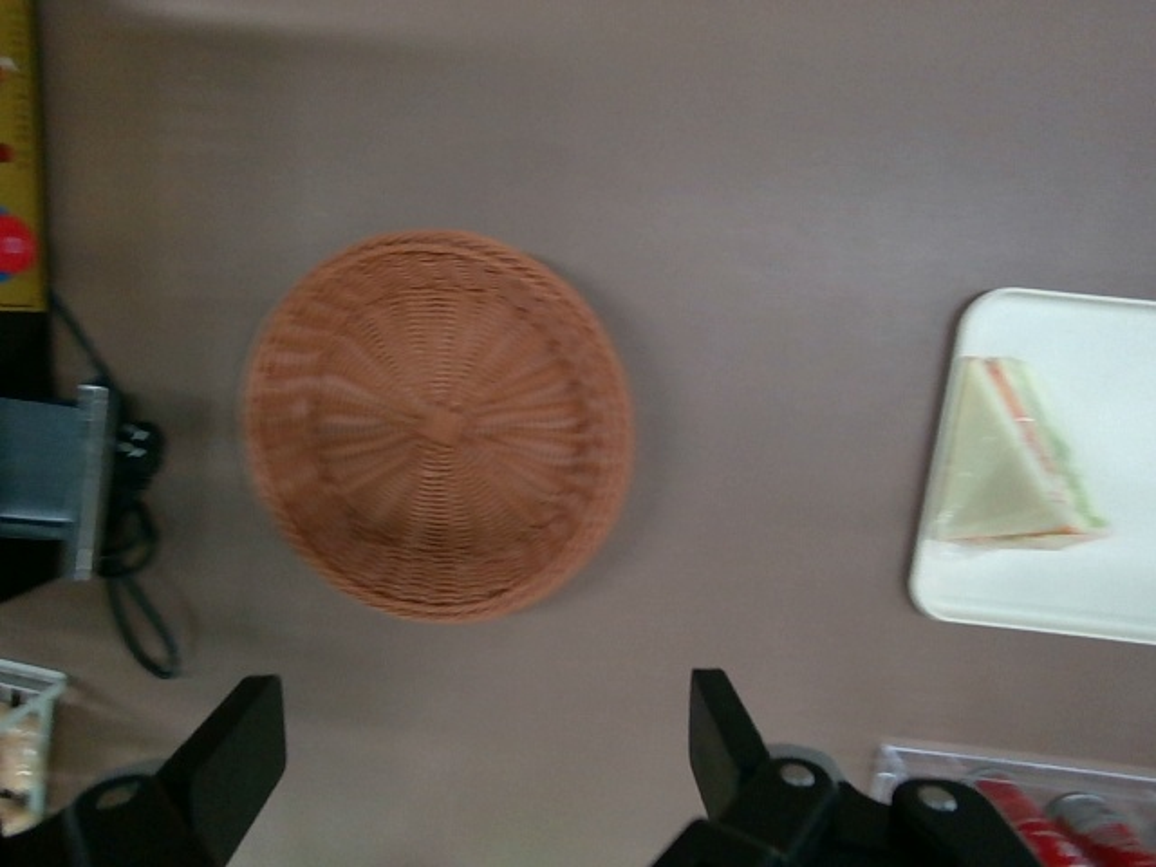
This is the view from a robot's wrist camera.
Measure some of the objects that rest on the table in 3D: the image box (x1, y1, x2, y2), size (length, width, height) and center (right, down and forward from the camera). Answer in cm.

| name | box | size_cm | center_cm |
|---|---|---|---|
| round wicker basket | [246, 231, 634, 621] | [28.4, 28.3, 5.8] | [-10.5, -0.3, 54.5] |

